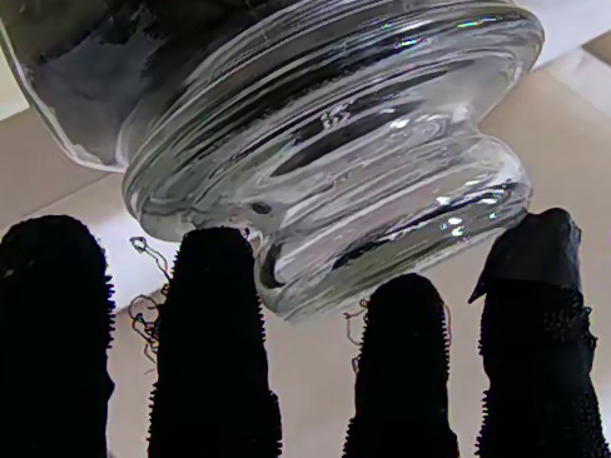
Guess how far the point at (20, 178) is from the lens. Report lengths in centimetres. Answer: 40.7 cm.
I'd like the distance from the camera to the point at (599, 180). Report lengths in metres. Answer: 0.447 m.
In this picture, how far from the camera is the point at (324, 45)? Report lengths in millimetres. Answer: 114 mm.
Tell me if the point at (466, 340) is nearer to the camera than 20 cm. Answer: No.
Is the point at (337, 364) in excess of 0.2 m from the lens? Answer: Yes.
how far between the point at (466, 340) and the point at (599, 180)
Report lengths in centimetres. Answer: 14.5 cm.
